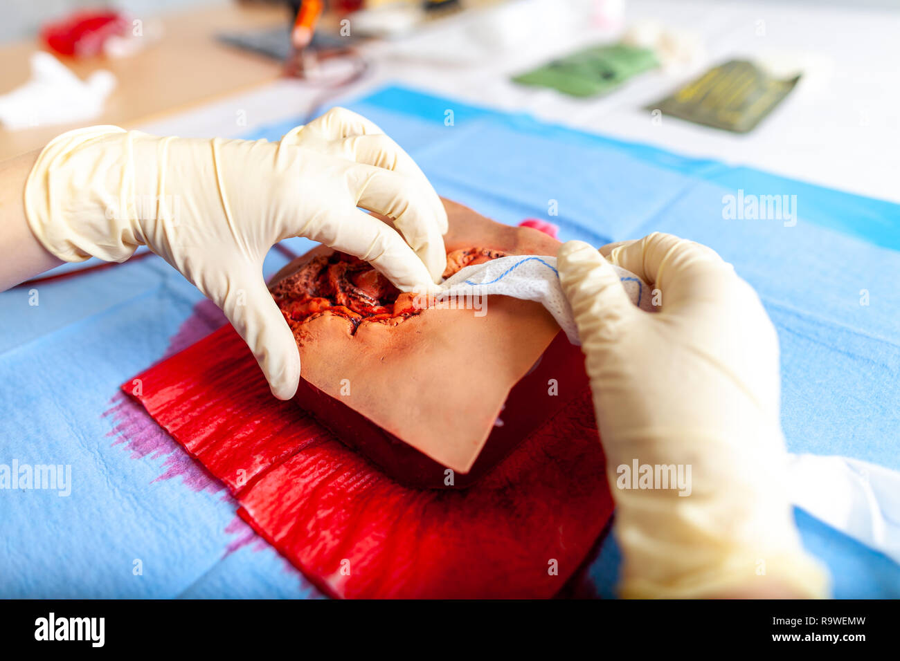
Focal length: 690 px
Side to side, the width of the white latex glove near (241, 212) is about 0.108 m.
